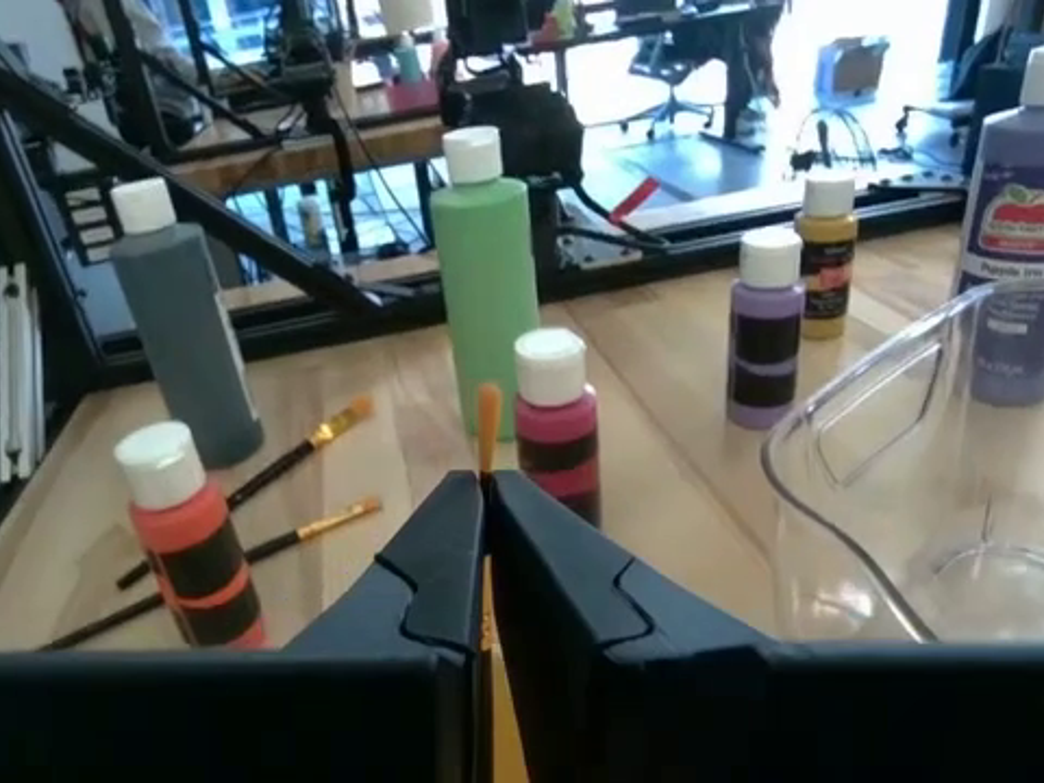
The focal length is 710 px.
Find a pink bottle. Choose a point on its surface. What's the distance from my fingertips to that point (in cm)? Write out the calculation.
Where the fingertips would meet: pixel (499, 506), depth ≈ 10.9 cm
Pink bottle: pixel (557, 405), depth ≈ 27.4 cm
Ahead = object depth - fingertip depth = 27.4 - 10.9 = 16.5 cm
Right of the fingertips ≈ 3.9 cm
Down from the fingertips ≈ -1.1 cm
Distance = √(ahead² + right² + down²) = √(16.5² + 3.9² + (-1.1)²) = 17.0 cm
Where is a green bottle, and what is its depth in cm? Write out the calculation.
Position in the image: (481, 216)
Opposite edges: (444, 286), (533, 278)
Size in pixels = √((533 - 444)² + (286 - 278)²) = 89 px
Actual size ≈ 4.5 cm
Distance from the camera = focal length × actual size / size in pixels = 710 × 4.5 / 89 = 35.9 cm
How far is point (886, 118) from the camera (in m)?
3.372
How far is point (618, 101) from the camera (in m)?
3.542
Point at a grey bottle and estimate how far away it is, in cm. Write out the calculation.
Position in the image: (162, 262)
Opposite edges: (136, 183), (229, 463)
Size in pixels = √((229 - 136)² + (463 - 183)²) = 295 px
Actual size ≈ 16.1 cm
Distance from the camera = focal length × actual size / size in pixels = 710 × 16.1 / 295 = 38.7 cm
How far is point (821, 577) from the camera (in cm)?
27.7
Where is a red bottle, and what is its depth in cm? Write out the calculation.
Position in the image: (185, 531)
Opposite edges: (146, 556), (231, 527)
Size in pixels = √((231 - 146)² + (556 - 527)²) = 90 px
Actual size ≈ 3.2 cm
Distance from the camera = focal length × actual size / size in pixels = 710 × 3.2 / 90 = 25.2 cm
